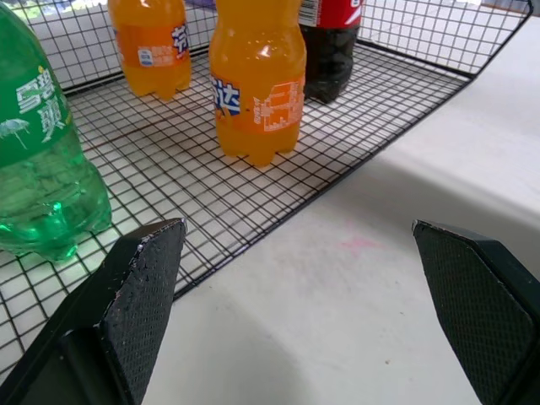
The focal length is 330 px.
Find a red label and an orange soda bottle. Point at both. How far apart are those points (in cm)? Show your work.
Red label: pixel (317, 13), depth ≈ 25.6 cm
Orange soda bottle: pixel (257, 48), depth ≈ 19.1 cm
Gap across the image ≈ 7.3 cm
Depth gap = 25.6 − 19.1 = 6.5 cm
Straight-line distance = √(gap across the image² + depth gap²) = √(7.3² + 6.5²) = 9.8 cm
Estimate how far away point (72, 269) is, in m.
0.181
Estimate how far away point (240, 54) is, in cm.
19.3
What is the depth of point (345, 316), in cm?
16.3
